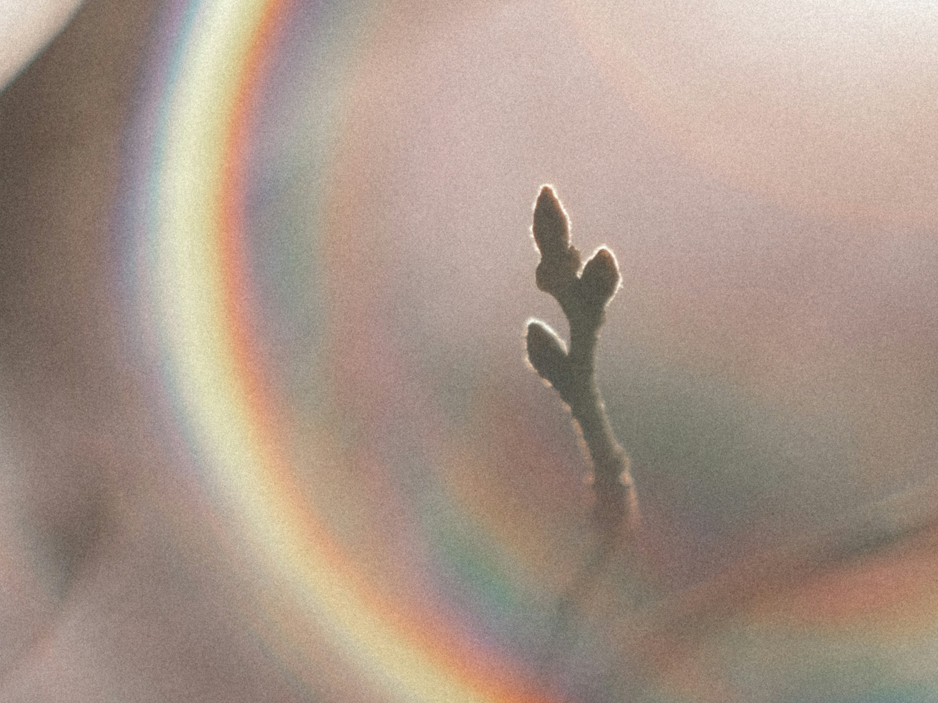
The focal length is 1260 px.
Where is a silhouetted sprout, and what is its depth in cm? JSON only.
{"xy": [578, 357], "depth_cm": 12.5}
